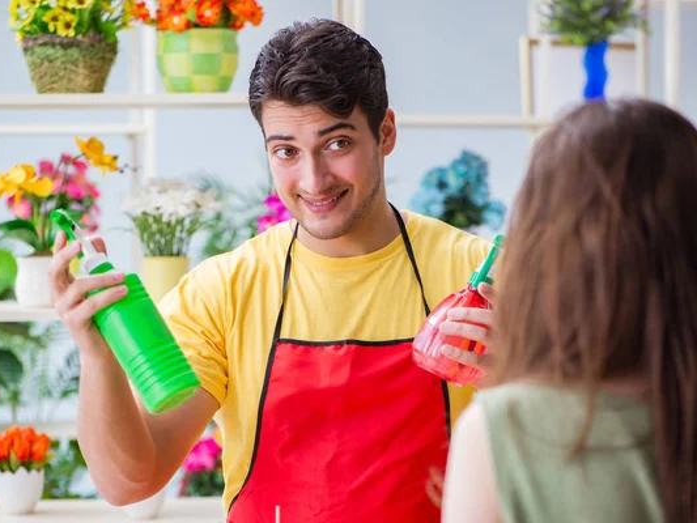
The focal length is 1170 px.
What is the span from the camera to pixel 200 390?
1779 millimetres

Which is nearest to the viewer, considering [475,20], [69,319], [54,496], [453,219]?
[69,319]

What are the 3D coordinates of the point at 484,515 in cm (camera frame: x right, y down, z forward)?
(11, 20, 93)

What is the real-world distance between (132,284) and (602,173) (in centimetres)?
61

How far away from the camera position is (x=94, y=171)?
17.0 feet

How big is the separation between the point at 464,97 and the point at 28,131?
8.89 ft

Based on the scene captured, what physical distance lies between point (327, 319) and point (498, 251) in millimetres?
436

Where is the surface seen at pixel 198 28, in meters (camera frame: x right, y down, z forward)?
(-0.34, -0.52, 2.61)

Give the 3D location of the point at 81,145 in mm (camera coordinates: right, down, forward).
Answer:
(-609, -264, 2674)

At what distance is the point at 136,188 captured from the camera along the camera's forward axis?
281cm

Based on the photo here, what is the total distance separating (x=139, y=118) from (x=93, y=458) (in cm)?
184

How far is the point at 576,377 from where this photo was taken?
3.06 feet

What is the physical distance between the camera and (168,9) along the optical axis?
260 centimetres

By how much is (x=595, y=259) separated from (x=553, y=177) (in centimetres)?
8

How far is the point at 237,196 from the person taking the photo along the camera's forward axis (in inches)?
200

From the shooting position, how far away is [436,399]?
71.3 inches

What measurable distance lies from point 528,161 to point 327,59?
2.64 ft

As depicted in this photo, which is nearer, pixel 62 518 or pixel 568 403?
pixel 568 403

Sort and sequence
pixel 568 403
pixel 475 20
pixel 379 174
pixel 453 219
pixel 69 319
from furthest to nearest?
1. pixel 475 20
2. pixel 453 219
3. pixel 379 174
4. pixel 69 319
5. pixel 568 403

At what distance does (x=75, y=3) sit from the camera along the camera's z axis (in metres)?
2.52

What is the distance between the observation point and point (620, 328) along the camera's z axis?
927mm

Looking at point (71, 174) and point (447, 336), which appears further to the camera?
point (71, 174)
